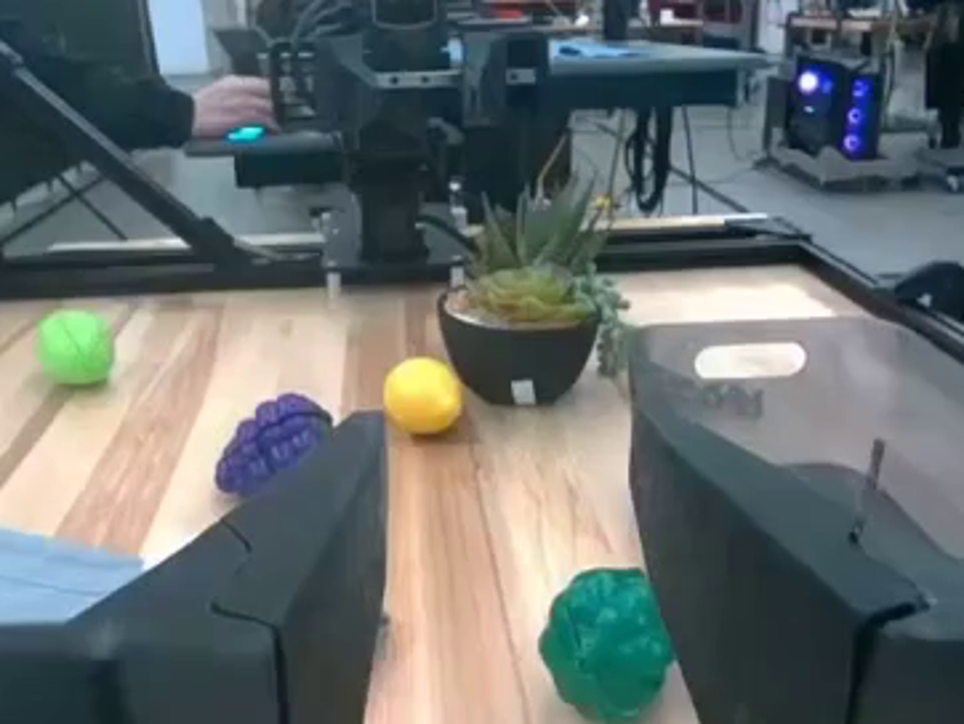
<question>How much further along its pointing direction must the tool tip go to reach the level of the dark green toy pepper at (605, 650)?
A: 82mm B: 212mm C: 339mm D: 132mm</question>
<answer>D</answer>
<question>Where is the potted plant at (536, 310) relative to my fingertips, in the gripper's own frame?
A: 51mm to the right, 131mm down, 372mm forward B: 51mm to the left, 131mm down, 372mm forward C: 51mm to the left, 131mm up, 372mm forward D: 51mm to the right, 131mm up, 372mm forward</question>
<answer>A</answer>
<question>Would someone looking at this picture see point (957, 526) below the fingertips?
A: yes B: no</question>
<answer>A</answer>
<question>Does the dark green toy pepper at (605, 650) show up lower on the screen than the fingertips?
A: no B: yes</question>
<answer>B</answer>
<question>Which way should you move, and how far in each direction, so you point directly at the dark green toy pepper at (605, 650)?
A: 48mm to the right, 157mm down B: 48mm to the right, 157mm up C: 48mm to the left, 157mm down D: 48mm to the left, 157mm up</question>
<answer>A</answer>
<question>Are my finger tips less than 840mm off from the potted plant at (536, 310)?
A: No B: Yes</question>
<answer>B</answer>
